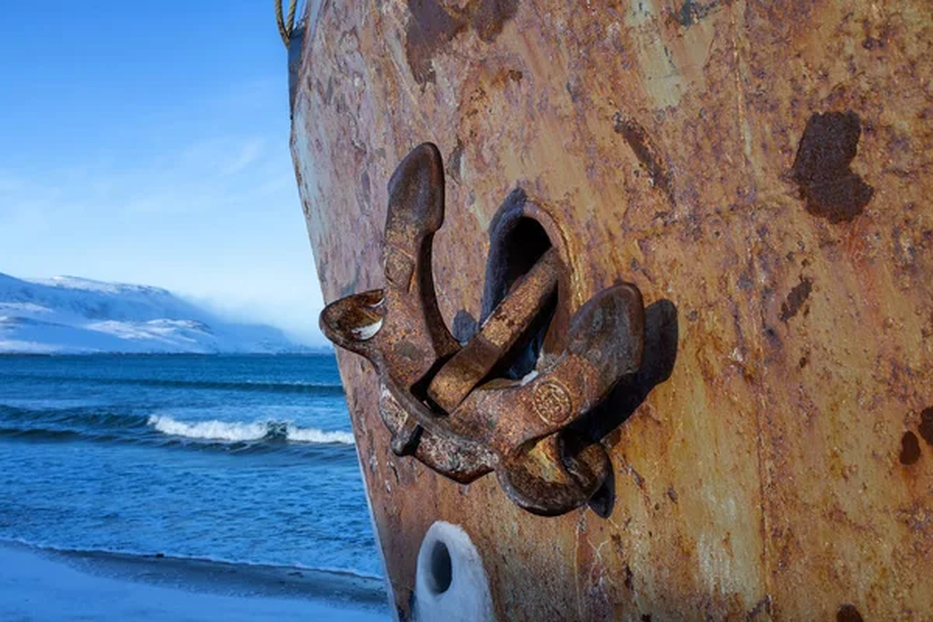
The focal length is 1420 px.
Need the farther of the rusty anchor at (464,377) and the spot at pixel (924,314) from the camera.
=> the rusty anchor at (464,377)
How far is the spot at pixel (884,230) from where the picture was taken in cm? Roughly is fine. Don't use digits.
=> three hundred thirty-eight centimetres
how much farther is the spot at pixel (513,196) compared to the spot at pixel (675,411)
I need it in cm. Roughly is fine. Don't use digits.
=> sixty-seven centimetres
how far away is the rusty anchor at (464,377) from the spot at pixel (513,196)
I need it in cm. Roughly is fine. Don't use digits.
=> seventy-four centimetres
Judging from the image, how far is the spot at pixel (675,411) from the spot at pixel (924,314) in cm? Roughly is fine. Don't use digits.
=> eighty-two centimetres
